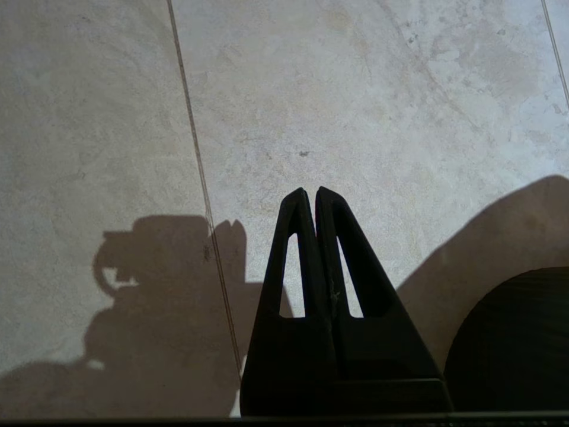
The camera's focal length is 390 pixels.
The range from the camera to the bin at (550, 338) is 212 millimetres.
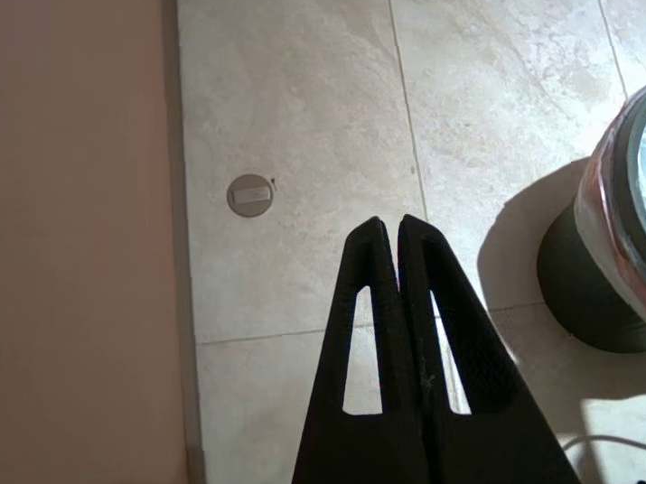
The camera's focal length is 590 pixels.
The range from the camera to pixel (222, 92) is 791 millimetres.
